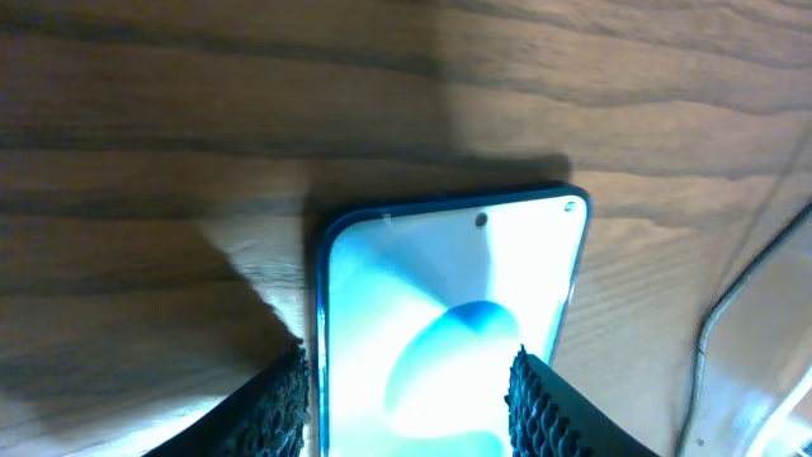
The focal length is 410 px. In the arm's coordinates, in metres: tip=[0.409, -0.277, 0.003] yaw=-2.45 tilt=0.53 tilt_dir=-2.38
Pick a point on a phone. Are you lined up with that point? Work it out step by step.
Phone: pixel (447, 272)
Where the gripper would land: (397, 365)
Gap right in the image: about 0.013 m
Gap up in the image: about 0.022 m
Image right, in the arm's axes = (cos(yaw), sin(yaw)) = (cos(-2.45), sin(-2.45)) = (-0.770, -0.638)
Image up, in the arm's axes = (-sin(yaw), cos(yaw)) = (0.638, -0.770)
Move = gap right * image right + gap up * image up = 0.013 * (-0.770, -0.638) + 0.022 * (0.638, -0.770) = (0.004, -0.025) m
Target = tip + move = (0.409, -0.277) + (0.004, -0.025) = (0.413, -0.302) m
Length of the move = sqrt(0.004^2 + (-0.025)^2) = 0.025 m
Lined up (within 0.02 m)? 0.025 >= 0.02, so no
